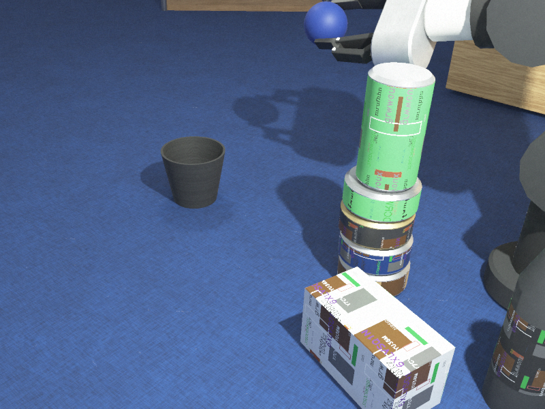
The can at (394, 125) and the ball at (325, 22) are 0.222 m apart.
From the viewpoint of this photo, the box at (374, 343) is 0.507 m away.
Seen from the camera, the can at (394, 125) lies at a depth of 0.563 m.
